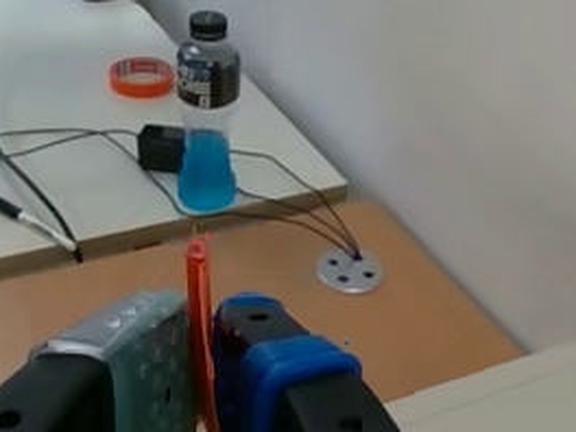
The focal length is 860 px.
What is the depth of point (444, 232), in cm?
94.8
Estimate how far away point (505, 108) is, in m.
0.80
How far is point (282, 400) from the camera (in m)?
0.10
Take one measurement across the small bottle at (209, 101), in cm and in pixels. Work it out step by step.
True size ≈ 22.6 cm
Endpoints: (209, 12), (209, 210)
Size in the image = 210 - 12 = 198 px
